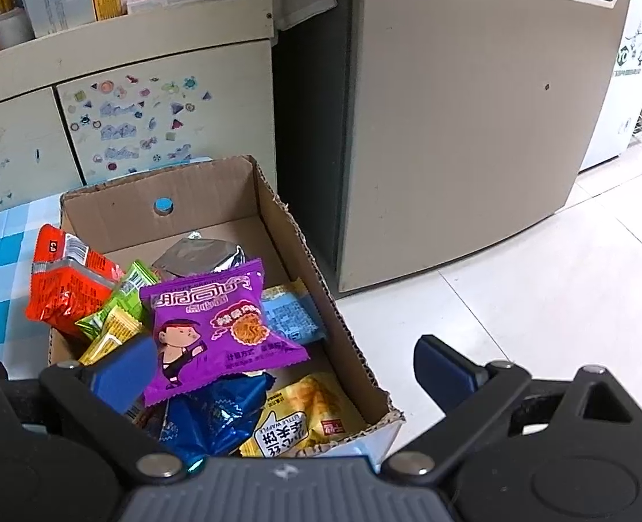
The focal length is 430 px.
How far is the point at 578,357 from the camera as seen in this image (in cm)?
64.9

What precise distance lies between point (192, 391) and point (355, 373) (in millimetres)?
103

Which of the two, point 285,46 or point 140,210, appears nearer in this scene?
point 140,210

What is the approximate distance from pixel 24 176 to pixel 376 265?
20.95 inches

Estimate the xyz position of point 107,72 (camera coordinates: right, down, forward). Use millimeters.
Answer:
(-235, -209, 398)

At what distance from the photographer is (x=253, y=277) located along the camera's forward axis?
29.8cm

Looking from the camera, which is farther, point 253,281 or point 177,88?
point 177,88

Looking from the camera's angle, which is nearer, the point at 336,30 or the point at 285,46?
the point at 336,30

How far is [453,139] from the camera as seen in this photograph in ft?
1.826

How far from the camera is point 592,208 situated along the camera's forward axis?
93.7cm

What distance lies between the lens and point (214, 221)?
1.348 ft

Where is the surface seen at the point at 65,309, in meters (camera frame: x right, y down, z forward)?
(-0.169, 0.035, 0.247)

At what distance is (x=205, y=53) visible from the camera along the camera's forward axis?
437 mm

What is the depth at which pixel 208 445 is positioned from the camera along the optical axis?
0.197 m

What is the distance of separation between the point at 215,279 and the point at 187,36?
0.985ft

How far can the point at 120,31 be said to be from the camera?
0.375 meters

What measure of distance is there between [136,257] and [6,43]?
0.297m

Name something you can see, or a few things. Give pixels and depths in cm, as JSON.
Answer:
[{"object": "purple packet", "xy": [215, 329], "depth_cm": 23.7}, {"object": "blue packet", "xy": [209, 415], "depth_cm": 20.3}, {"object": "yellow waffle bag", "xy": [302, 420], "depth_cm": 25.2}, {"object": "refrigerator", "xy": [473, 93], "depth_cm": 51.2}, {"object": "floor", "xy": [577, 288], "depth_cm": 75.7}, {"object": "silver pouch", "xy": [198, 254], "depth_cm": 33.1}]
